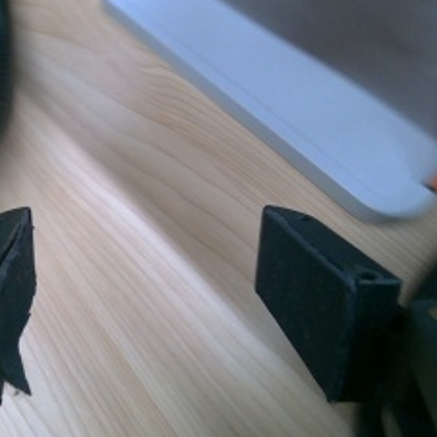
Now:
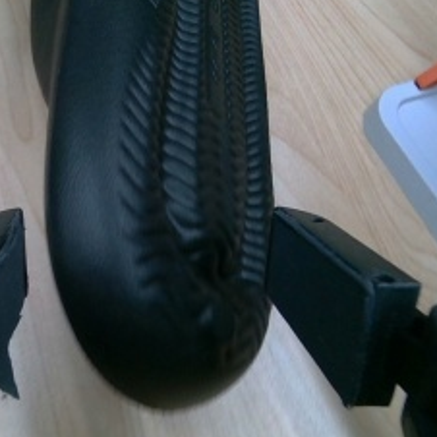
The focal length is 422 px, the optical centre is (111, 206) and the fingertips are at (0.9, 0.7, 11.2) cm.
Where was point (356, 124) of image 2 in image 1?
[95, 6]
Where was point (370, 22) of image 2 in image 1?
out of view
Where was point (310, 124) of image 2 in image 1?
[63, 17]
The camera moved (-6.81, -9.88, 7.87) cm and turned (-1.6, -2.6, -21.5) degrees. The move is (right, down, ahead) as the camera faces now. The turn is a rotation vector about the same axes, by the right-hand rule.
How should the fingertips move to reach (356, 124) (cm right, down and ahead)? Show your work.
In image 1: (95, 6)
Lens distortion: small
Without the rotation = (95, 6) rotated by (1.6, 2.6, 21.5) degrees = (192, 3)
Parallax in x = 192 − 356 = -164 px
Pixels from centre = 192 − 111 = 81 px
Depth = (focal length × move right − pixels from centre × move ahead) ÷ parallax = (422 × (-6.81) − 81 × 7.87) ÷ (-164) = (-2873.82 − 637.47) ÷ (-164) = -3511.29 ÷ (-164) = 21.4 cm
Right of the camera ≈ 12.6 cm
Down from the camera ≈ -4.2 cm
Offset = (right, down, depth) − fingertips = (12.6, -4.2, 21.4) − (0.9, 0.7, 11.2) = (11.7, -4.9, 10.2) cm
Between the fingers? no
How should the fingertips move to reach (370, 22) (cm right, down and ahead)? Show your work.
In image 1: out of view, so can't triangulate
Depth by eye ≈ 24.5 cm
Right of the camera ≈ 15.2 cm
Down from the camera ≈ -10.8 cm
Offset = (right, down, depth) − fingertips = (15.2, -10.8, 24.5) − (0.9, 0.7, 11.2) = (14.3, -11.5, 13.3) cm
Between the fingers? no
